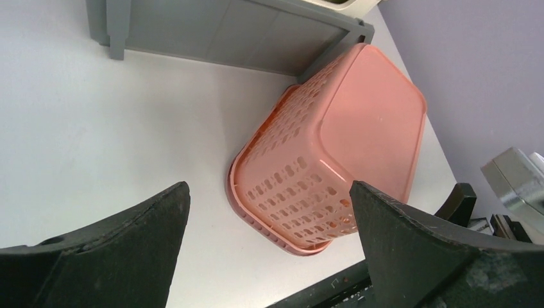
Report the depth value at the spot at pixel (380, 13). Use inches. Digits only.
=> 32.6
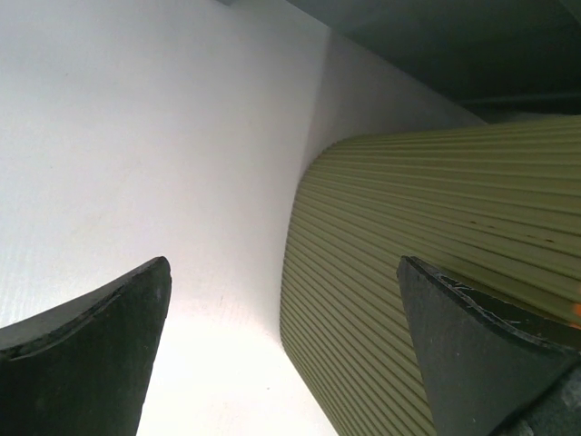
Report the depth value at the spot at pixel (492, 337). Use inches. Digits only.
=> 3.2
